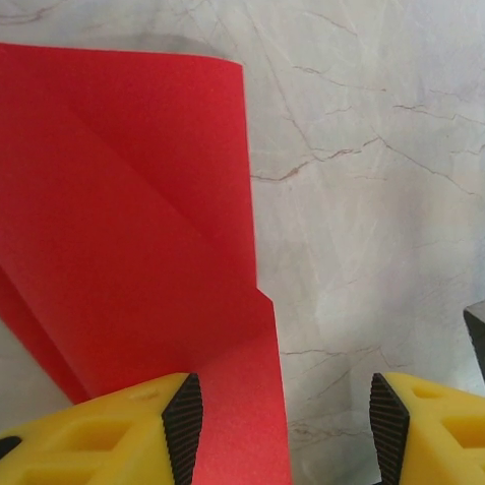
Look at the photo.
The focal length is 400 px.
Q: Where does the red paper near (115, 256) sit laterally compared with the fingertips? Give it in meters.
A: 0.035 m to the left.
